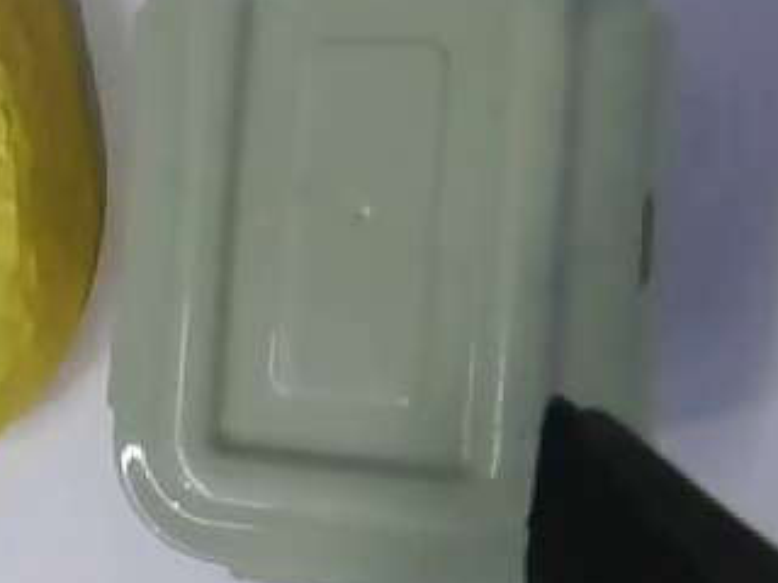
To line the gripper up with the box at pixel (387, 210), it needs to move three centimetres right.
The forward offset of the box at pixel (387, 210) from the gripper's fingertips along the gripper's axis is eleven centimetres.
